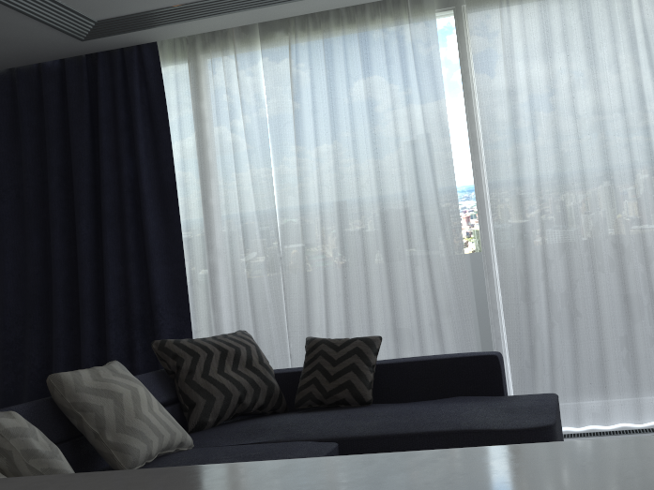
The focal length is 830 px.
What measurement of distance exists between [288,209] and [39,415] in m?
2.29

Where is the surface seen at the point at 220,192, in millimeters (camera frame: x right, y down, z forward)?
(-657, -329, 5210)

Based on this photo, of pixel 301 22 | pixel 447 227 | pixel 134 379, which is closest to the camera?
pixel 134 379

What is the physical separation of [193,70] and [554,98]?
7.30 ft

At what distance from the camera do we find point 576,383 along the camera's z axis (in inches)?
175

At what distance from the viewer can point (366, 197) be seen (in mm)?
4916

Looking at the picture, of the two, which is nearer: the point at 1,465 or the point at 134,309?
the point at 1,465

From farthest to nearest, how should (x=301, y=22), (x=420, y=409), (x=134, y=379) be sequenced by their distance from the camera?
(x=301, y=22), (x=420, y=409), (x=134, y=379)

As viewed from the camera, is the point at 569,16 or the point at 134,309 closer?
the point at 569,16

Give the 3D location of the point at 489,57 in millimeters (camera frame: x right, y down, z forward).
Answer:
(929, -1075, 4655)

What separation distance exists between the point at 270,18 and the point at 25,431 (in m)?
3.16

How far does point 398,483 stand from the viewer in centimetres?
47

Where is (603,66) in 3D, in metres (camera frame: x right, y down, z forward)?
(1.55, -1.00, 4.51)

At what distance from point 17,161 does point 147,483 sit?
17.6ft

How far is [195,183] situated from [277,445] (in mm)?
2368

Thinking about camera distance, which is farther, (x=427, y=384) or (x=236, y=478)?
(x=427, y=384)

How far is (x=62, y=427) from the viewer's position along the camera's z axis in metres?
3.14

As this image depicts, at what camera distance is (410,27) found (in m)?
4.80

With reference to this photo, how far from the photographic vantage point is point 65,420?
3.17 meters

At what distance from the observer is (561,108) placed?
14.9 ft

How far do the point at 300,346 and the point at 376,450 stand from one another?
68.6 inches

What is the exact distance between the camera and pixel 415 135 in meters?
4.78

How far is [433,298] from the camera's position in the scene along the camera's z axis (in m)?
4.73
